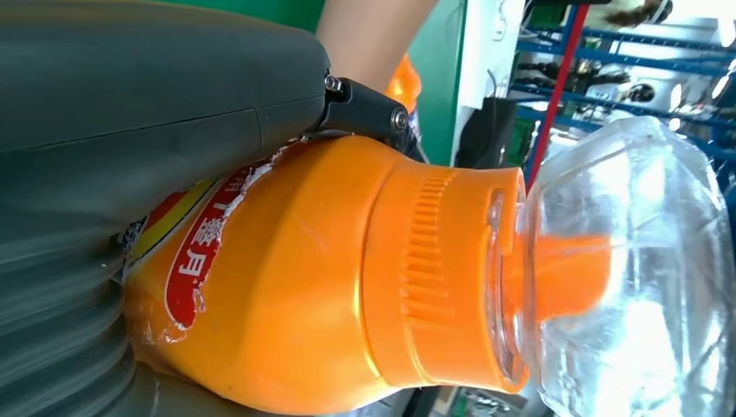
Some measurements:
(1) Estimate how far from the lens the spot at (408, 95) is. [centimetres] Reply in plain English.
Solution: Seen from the camera, the spot at (408, 95) lies at a depth of 51.0 centimetres.
